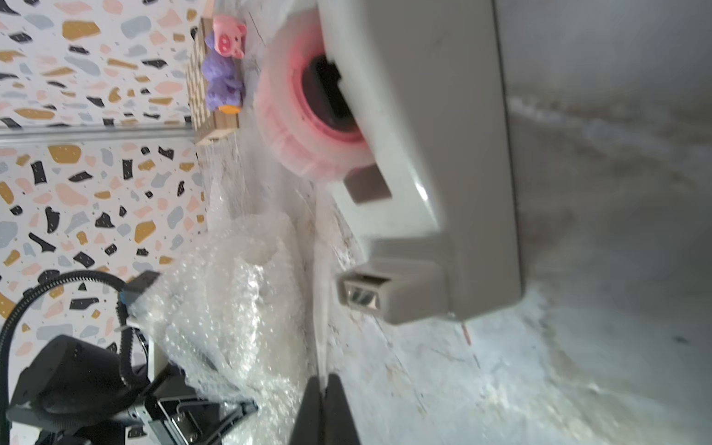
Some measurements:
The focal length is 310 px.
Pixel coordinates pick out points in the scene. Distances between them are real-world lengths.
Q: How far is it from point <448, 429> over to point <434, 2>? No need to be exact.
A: 0.15 m
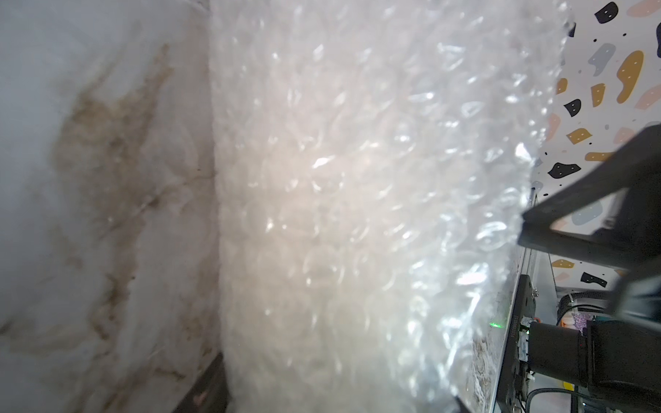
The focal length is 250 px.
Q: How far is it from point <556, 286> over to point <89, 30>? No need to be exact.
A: 0.85 m
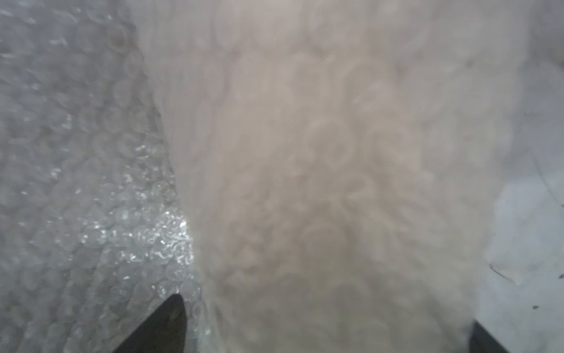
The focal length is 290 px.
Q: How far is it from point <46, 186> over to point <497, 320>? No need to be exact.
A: 0.22 m
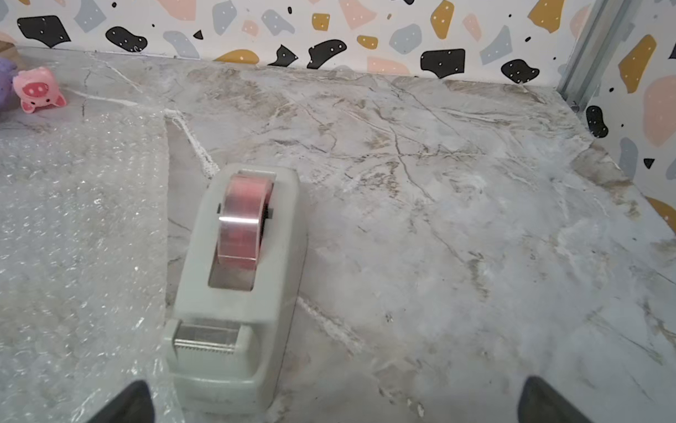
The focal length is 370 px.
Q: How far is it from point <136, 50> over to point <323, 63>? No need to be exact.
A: 0.24 m
